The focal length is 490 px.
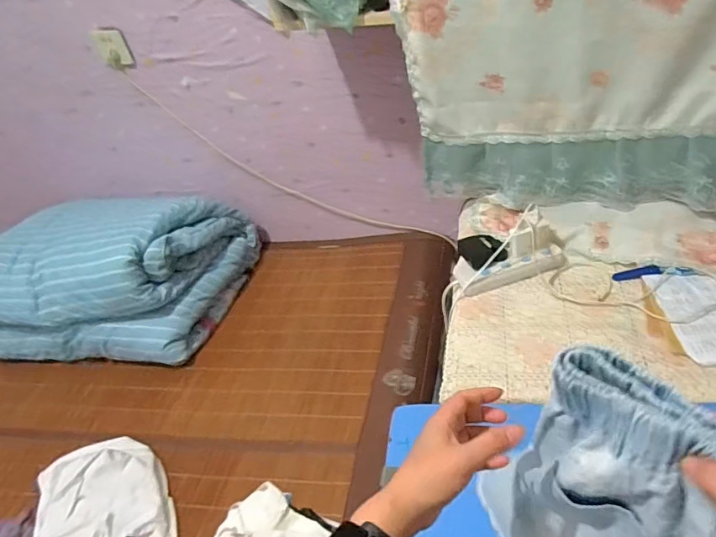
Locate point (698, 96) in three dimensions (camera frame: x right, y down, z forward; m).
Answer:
(0.588, -0.298, 0.764)

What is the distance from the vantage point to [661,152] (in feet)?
2.753

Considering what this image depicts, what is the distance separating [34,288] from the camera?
139.4 centimetres

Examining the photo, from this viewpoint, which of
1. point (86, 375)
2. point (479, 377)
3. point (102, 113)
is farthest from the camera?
point (102, 113)

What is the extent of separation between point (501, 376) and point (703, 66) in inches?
24.32

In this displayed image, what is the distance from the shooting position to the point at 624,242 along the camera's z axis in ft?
2.868

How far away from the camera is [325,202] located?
5.232 ft

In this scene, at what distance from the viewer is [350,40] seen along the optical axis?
4.230ft

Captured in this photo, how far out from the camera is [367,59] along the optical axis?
1313mm

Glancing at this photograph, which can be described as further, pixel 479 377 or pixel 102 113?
pixel 102 113

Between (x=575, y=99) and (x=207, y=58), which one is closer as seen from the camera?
(x=575, y=99)

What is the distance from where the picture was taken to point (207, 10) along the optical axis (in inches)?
51.41

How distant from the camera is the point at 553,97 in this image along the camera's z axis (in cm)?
86.8

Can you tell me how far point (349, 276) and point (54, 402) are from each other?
84.8 centimetres

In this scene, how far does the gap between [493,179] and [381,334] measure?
530 mm

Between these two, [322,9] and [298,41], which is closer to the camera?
[322,9]

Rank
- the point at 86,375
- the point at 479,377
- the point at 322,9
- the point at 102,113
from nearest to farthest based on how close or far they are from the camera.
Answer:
1. the point at 479,377
2. the point at 322,9
3. the point at 86,375
4. the point at 102,113

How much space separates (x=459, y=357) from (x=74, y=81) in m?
1.419

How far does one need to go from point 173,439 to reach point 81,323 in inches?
17.80

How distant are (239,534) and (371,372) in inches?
23.25

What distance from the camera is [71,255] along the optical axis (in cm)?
137.6

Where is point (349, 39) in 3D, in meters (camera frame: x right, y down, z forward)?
(-0.015, -0.596, 1.287)

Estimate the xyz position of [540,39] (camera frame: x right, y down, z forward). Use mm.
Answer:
(324, -403, 820)
